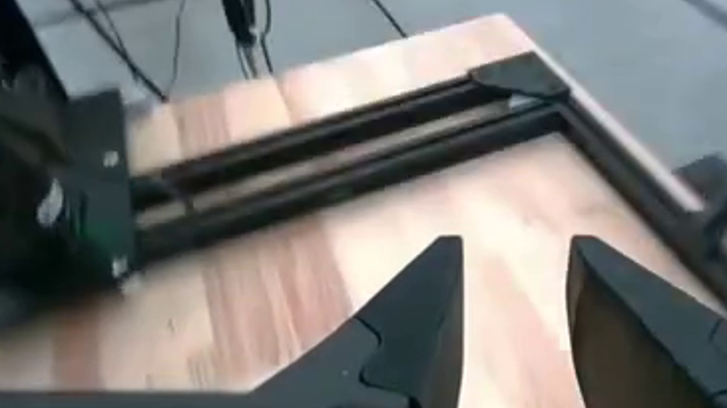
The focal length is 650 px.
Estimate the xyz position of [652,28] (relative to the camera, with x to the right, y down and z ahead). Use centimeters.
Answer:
(94.8, -57.4, 197.5)

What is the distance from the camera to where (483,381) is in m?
0.346

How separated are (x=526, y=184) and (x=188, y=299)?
23.2 centimetres

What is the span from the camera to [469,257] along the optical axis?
1.331 feet

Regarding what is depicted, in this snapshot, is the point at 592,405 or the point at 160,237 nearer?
the point at 592,405

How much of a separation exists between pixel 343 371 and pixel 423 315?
1.5cm

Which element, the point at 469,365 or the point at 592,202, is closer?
the point at 469,365

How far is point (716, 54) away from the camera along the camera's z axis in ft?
6.035

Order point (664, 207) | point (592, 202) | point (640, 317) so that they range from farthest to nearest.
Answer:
point (592, 202) > point (664, 207) > point (640, 317)

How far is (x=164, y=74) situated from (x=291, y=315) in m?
1.839

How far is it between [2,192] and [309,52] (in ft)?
5.779

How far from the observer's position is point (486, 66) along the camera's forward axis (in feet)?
1.669

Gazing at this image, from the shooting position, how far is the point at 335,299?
0.401m

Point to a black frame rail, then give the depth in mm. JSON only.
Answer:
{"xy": [369, 134], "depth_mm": 492}

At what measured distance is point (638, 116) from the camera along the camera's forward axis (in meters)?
1.690

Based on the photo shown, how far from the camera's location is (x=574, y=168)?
1.462ft

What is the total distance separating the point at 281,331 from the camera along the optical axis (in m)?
0.391

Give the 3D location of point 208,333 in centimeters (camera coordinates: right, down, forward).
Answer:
(-8.8, 7.4, 39.9)
